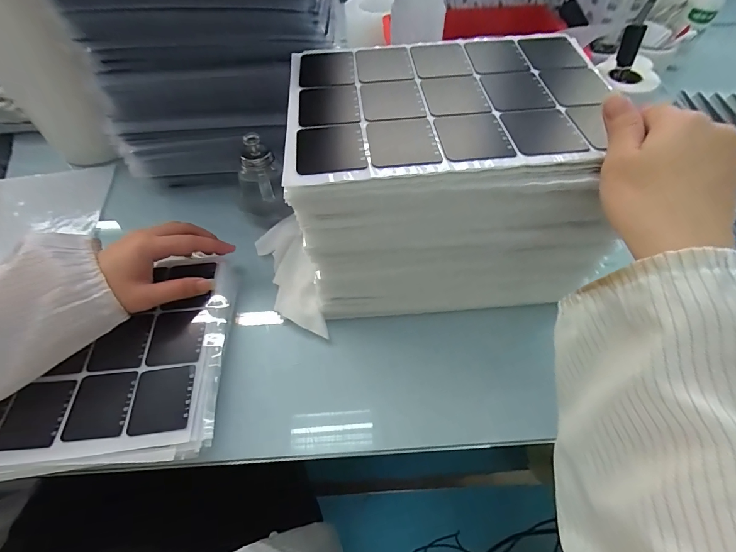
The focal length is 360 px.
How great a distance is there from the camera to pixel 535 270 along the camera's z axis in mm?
341

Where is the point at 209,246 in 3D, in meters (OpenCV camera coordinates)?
(-0.167, -0.031, 0.378)

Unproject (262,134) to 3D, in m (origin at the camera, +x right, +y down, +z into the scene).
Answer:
(-0.129, -0.173, 0.440)

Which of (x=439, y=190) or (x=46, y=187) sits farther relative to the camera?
(x=46, y=187)

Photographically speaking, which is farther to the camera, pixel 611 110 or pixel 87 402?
pixel 87 402

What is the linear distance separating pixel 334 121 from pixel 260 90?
7.78 inches

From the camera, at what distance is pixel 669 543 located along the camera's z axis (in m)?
0.167

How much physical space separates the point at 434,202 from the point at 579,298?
0.384 ft

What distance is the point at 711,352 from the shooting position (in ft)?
0.539

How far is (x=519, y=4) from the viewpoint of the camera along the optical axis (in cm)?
62.5

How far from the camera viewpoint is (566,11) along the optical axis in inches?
20.48

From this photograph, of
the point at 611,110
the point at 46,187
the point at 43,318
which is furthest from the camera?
the point at 46,187

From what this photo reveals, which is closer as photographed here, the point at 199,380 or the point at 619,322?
the point at 619,322

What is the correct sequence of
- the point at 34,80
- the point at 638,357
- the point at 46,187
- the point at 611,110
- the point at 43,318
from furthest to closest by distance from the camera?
the point at 46,187
the point at 34,80
the point at 43,318
the point at 611,110
the point at 638,357

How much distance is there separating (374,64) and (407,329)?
0.263 metres

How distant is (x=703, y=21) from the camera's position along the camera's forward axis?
59.5cm

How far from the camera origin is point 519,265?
1.092ft

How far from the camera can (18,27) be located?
380mm

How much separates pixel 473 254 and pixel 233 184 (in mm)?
349

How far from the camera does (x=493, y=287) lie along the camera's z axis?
35.8 centimetres

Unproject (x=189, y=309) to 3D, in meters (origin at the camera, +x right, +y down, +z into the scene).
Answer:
(-0.178, 0.034, 0.360)

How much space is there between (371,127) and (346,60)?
0.096 m

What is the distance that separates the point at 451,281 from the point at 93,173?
0.539 metres
